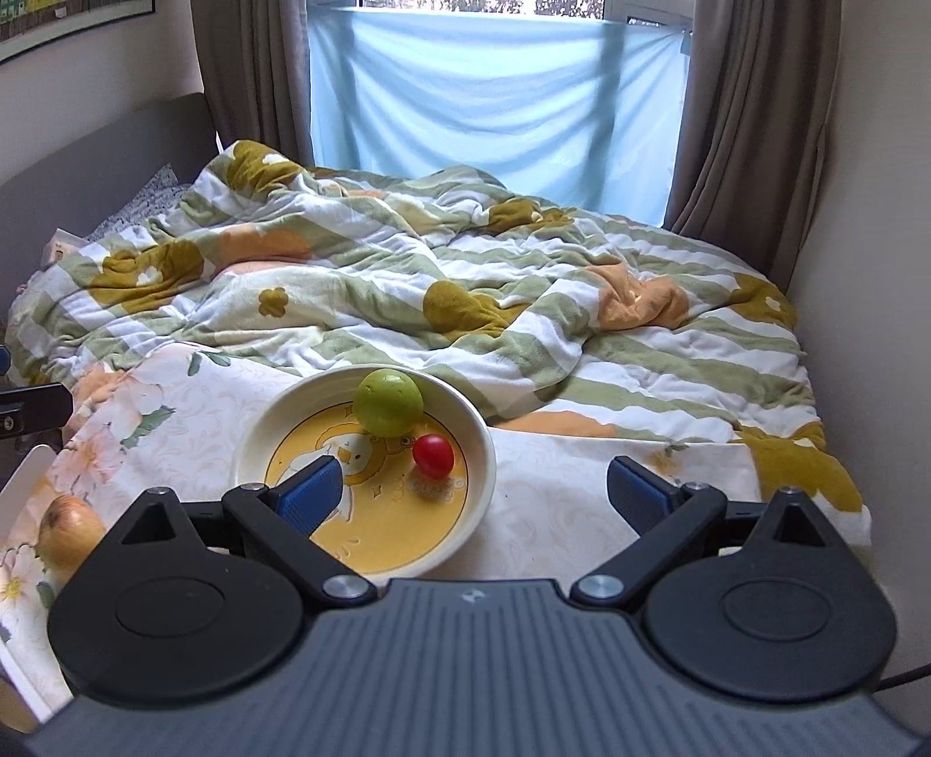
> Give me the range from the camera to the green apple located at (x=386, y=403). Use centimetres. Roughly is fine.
The green apple located at (x=386, y=403) sits 32 centimetres from the camera.
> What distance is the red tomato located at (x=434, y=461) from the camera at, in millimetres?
The red tomato located at (x=434, y=461) is at a depth of 308 millimetres.
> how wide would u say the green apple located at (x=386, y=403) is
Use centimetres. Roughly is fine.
The true width of the green apple located at (x=386, y=403) is 5 centimetres.
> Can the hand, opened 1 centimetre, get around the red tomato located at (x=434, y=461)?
no
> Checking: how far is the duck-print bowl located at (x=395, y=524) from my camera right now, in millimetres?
The distance from the camera to the duck-print bowl located at (x=395, y=524) is 287 millimetres.
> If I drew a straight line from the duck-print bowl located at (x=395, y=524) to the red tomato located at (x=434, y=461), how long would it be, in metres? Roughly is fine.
The vector from the duck-print bowl located at (x=395, y=524) to the red tomato located at (x=434, y=461) has a length of 0.05 metres.
